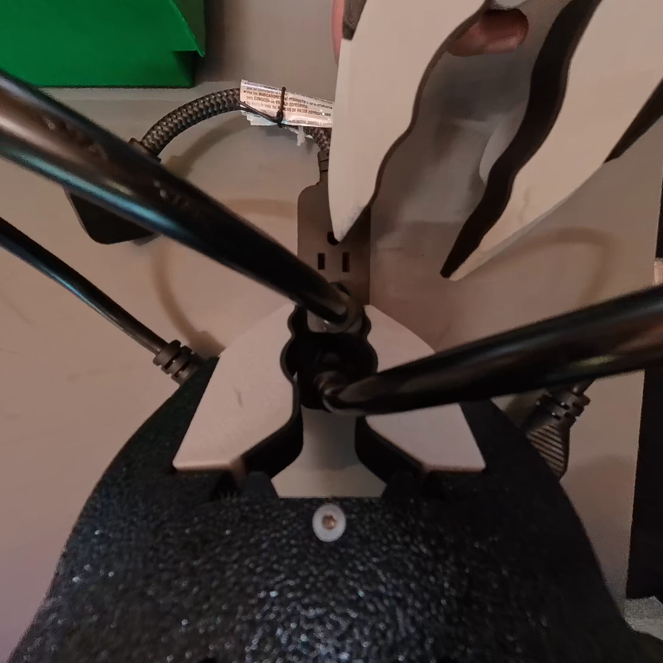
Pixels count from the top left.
I need to know which of pixel <86, 373> and pixel <386, 449> is farther from the camera. Reply in plain English. Answer: Pixel <86, 373>, by depth.
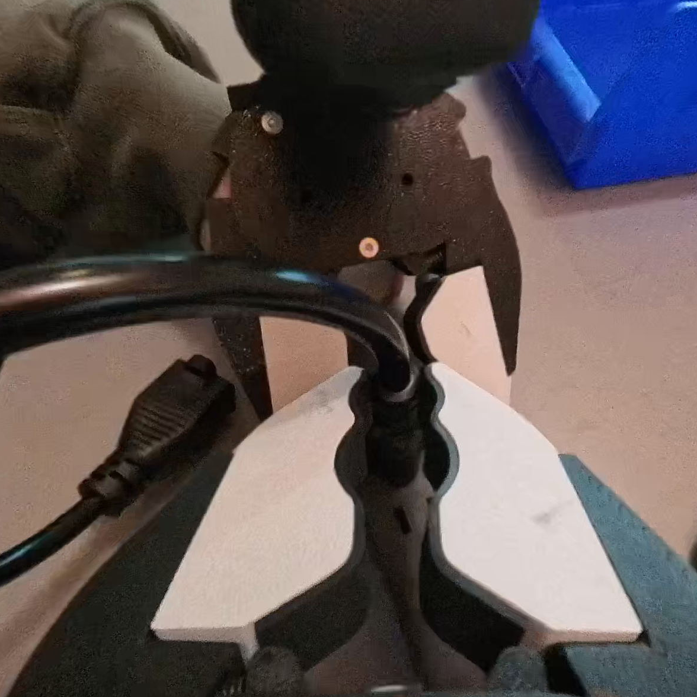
I need to know which of pixel <511, 211> and pixel <585, 656> is farther from the camera. Reply in plain English. Answer: Pixel <511, 211>, by depth.
